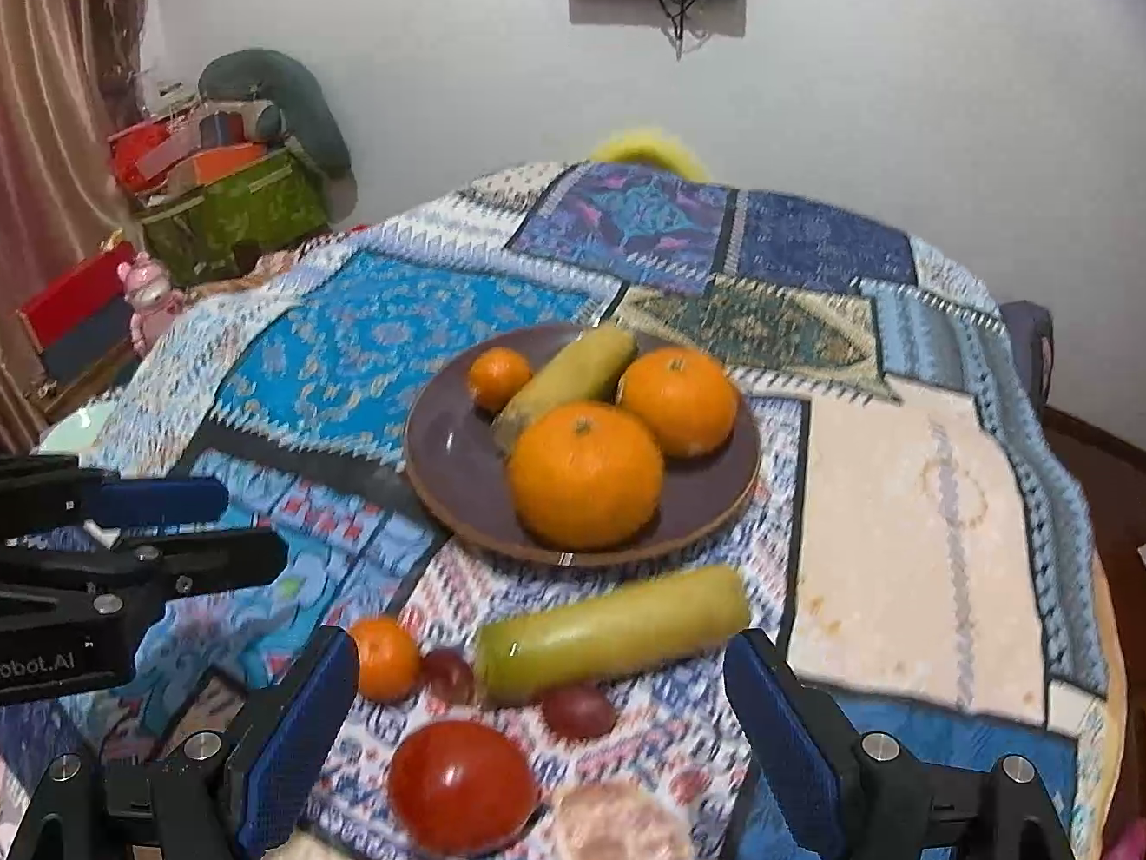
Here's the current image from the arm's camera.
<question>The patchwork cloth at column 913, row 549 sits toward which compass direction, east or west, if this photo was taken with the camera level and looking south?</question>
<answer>west</answer>
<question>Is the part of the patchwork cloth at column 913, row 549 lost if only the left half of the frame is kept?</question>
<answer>yes</answer>
